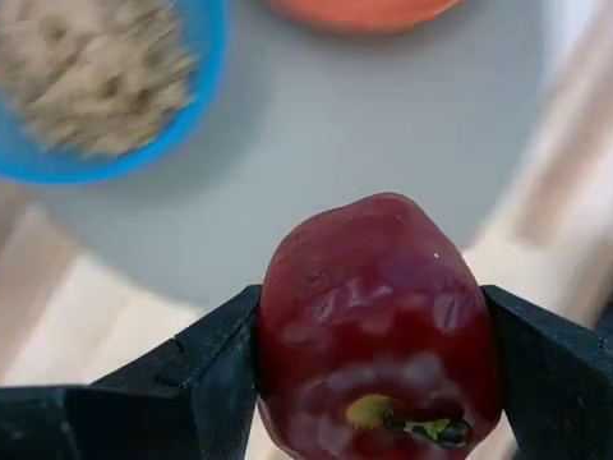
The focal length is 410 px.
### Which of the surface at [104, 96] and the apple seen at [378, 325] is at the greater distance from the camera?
I'd go with the surface at [104, 96].

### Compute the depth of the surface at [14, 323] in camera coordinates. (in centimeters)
Approximately 29 cm.

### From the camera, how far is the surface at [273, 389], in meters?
0.09 m from the camera.

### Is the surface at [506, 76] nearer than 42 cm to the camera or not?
yes

